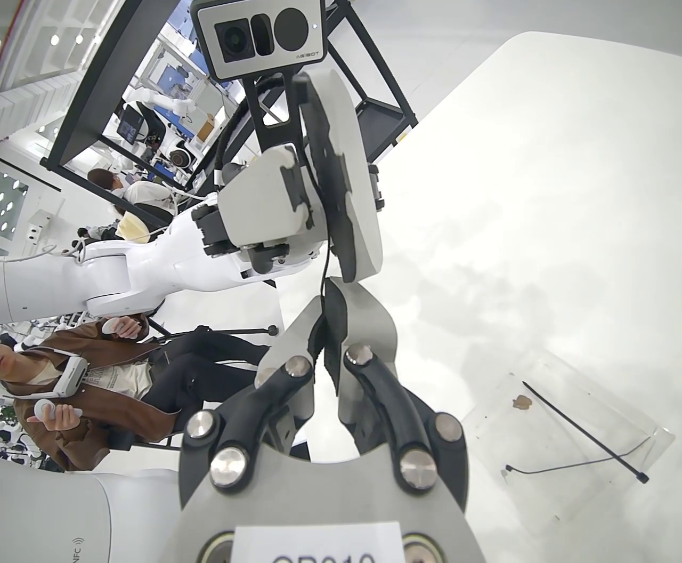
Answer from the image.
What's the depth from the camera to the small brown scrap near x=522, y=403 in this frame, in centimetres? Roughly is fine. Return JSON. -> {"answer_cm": 20}
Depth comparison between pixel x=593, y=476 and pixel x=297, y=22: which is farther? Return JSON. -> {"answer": "pixel x=593, y=476"}
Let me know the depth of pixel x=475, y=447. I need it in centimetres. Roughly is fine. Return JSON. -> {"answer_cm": 21}
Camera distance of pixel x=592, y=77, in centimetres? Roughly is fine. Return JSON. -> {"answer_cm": 26}
